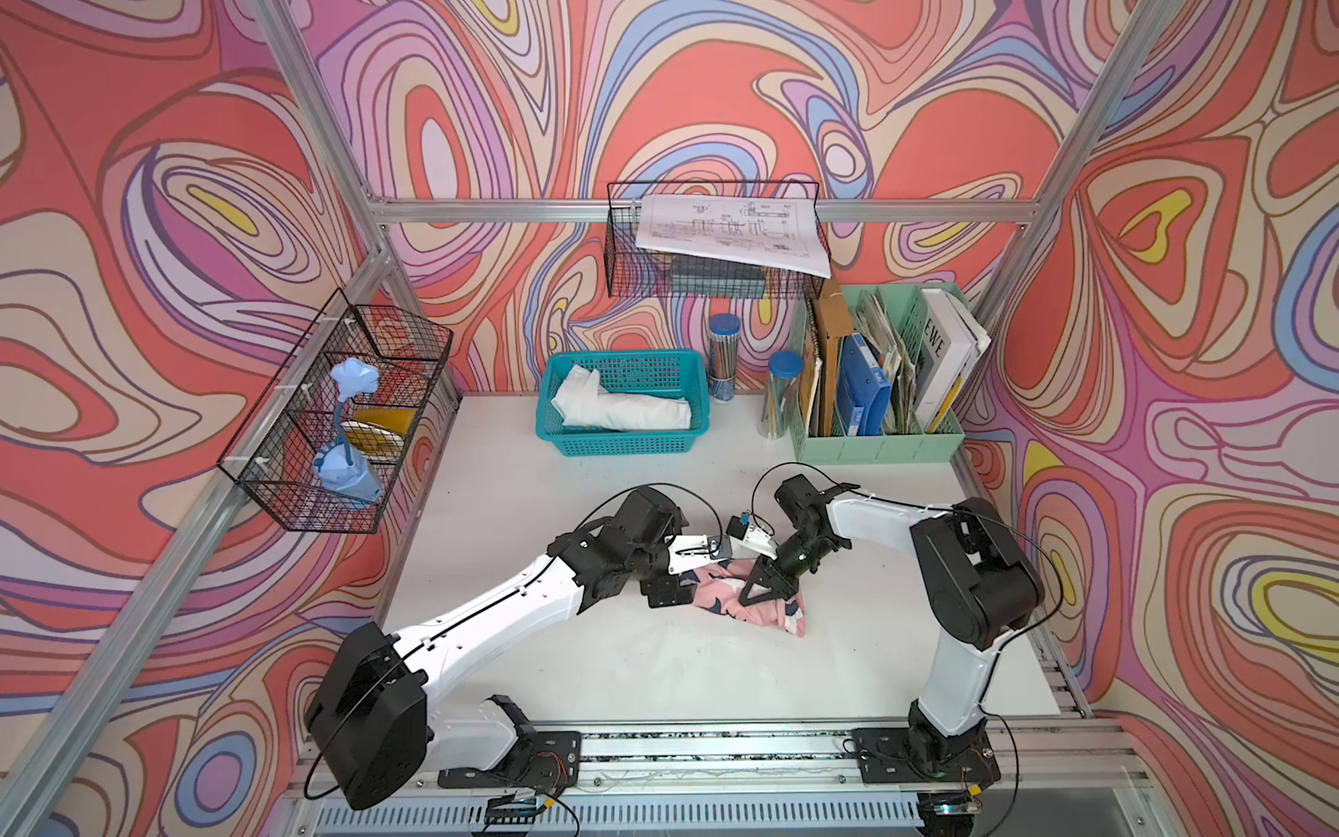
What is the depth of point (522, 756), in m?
0.639
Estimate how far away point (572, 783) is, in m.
0.722
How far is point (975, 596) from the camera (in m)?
0.505
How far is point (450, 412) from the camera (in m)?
1.249
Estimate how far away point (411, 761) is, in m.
0.432
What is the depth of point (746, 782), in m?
0.739
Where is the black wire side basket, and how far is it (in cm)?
(353, 392), 58.5 cm
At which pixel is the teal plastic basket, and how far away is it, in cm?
(683, 373), 118.8 cm
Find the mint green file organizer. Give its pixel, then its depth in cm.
(948, 439), 103.4 cm
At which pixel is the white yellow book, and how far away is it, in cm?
(955, 345), 93.9 cm
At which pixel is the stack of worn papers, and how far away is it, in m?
(882, 333), 0.970 m
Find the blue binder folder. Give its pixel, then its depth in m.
(864, 388), 0.969 m
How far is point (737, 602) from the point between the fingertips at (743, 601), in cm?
1.5
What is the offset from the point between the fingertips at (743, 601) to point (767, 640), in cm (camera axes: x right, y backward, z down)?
3.8, 2.1, 5.8
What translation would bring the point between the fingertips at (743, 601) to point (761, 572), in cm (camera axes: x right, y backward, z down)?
2.4, 4.2, -5.9
